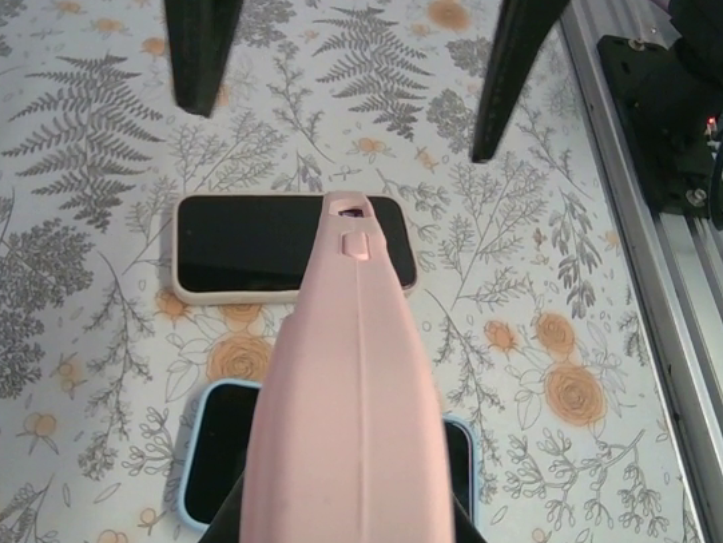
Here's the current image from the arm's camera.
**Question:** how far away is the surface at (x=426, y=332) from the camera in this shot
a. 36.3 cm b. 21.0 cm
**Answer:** a

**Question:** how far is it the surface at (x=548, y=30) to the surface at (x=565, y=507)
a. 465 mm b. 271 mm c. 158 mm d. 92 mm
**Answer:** b

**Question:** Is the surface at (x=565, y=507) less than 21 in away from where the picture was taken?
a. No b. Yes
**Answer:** b

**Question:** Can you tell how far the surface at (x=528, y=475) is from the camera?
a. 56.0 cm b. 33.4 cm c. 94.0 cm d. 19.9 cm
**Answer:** b

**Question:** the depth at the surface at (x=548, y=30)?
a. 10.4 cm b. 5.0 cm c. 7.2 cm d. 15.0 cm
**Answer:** d

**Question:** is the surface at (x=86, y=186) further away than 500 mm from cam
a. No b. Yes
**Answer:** a

